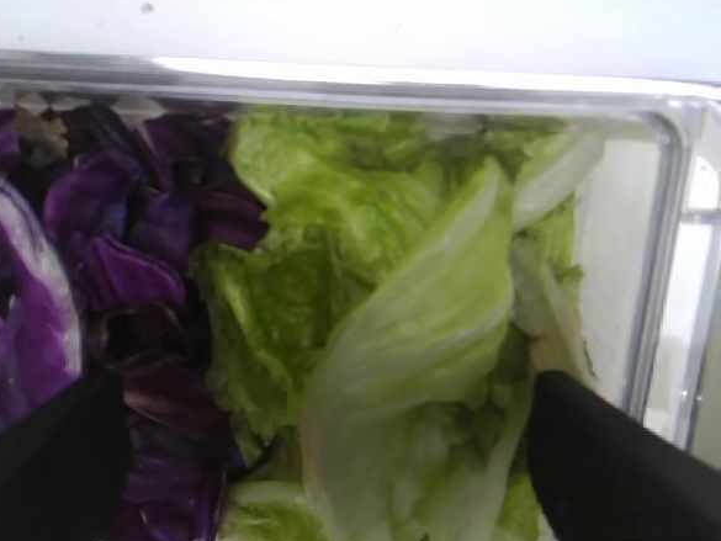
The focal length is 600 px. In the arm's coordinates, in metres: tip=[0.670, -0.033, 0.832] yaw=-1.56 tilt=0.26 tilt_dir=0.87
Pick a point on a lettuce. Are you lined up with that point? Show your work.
Lettuce: at (401, 345)
Going straight down, the gripper lands at: (329, 417)
Offset right in the picture ≈ 0.014 m
Offset up in the picture ≈ 0.018 m
Picture right, in the arm's axes = (cos(yaw), sin(yaw)) = (cos(-1.56), sin(-1.56)) = (0.011, -1.000)
Picture up, in the arm's axes = (-sin(yaw), cos(yaw)) = (1.000, 0.011)
Move = offset right × picture right + offset up × picture up = 0.014 × (0.011, -1.000) + 0.018 × (1.000, 0.011) = (0.018, -0.014) m
New position = tip + move = (0.670, -0.033) + (0.018, -0.014) = (0.688, -0.047) m
Distance to move = √(0.018² + (-0.014)²) = 0.023 m
Lined up (within 0.02 m)? 0.023 ≥ 0.02, so no
